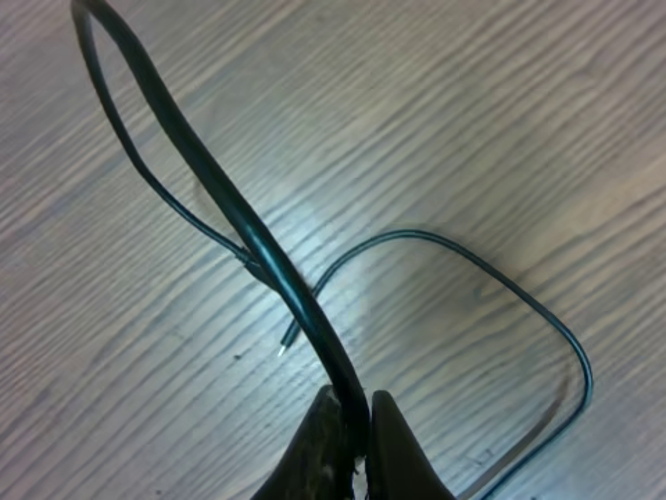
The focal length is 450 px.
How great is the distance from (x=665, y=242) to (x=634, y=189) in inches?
1.46

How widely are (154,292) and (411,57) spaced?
0.705 ft

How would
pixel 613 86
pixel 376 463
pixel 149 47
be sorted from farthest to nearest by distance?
pixel 149 47 → pixel 613 86 → pixel 376 463

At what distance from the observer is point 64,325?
0.953 ft

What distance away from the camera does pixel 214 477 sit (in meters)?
0.281

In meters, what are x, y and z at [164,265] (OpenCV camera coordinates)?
(-0.103, 0.010, 0.286)

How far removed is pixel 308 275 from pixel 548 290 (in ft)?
0.481

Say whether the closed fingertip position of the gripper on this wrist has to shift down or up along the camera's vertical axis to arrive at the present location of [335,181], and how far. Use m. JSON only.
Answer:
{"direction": "up", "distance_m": 0.077}

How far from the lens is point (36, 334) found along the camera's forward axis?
29.2 centimetres

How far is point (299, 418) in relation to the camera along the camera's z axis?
10.91 inches

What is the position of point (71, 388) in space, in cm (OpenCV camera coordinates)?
(-16.1, 8.6, 29.0)

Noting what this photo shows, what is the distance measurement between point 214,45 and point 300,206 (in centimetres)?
11.4

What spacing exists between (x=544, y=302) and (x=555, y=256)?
2.9 centimetres

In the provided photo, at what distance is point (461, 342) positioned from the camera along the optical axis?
0.883ft

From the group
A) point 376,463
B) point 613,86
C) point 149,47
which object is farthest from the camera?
point 149,47

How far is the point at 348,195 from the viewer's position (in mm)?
276

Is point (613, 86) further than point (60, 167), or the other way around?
point (60, 167)

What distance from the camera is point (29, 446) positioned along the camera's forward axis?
11.48 inches

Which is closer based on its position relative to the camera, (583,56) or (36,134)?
(583,56)

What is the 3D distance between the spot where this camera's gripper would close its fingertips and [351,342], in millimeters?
182

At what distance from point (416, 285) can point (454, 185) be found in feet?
0.214

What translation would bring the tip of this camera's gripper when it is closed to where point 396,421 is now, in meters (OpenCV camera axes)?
(0.004, -0.005, -0.019)

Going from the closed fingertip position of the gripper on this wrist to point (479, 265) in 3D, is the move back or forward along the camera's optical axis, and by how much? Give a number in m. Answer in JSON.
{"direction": "forward", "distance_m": 0.174}

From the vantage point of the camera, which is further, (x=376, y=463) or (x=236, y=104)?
(x=236, y=104)

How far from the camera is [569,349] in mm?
263

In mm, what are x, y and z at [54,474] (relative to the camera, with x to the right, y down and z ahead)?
(-171, 139, 290)

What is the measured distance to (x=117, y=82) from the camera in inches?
11.40
